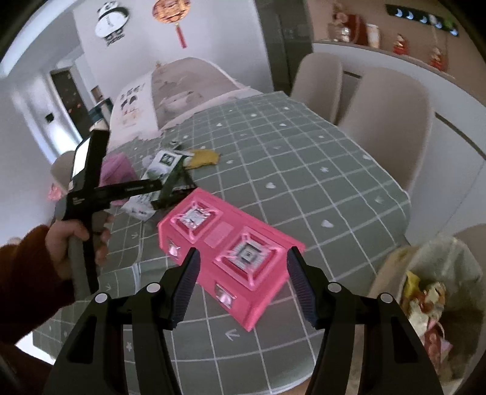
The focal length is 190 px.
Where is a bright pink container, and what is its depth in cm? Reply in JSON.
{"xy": [243, 254], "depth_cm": 18.5}
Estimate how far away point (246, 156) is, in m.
0.358
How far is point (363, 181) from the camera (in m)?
0.257
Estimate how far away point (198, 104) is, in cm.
61.9
